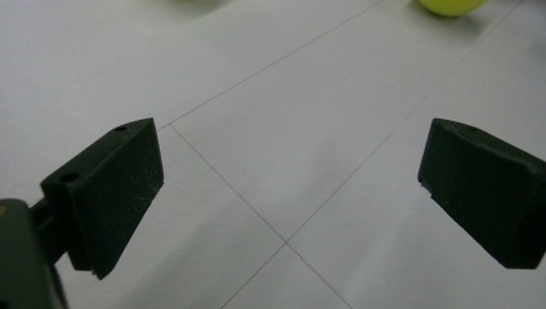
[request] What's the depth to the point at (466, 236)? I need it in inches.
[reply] Relative to the camera, the point at (466, 236) sits at a depth of 5.4 inches.
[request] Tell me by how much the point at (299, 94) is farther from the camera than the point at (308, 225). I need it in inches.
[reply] The difference in camera distance, the point at (299, 94) minus the point at (308, 225), is 2.0 inches.
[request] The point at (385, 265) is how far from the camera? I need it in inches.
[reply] By my estimate, the point at (385, 265) is 4.9 inches from the camera.
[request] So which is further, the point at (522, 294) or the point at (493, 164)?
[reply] Seen from the camera, of the point at (522, 294) and the point at (493, 164) the further one is the point at (522, 294).
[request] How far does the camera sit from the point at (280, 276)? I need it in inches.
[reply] The distance from the camera to the point at (280, 276) is 4.6 inches.
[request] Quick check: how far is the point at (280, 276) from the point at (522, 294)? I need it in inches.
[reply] The distance separating the point at (280, 276) and the point at (522, 294) is roughly 4.3 inches.
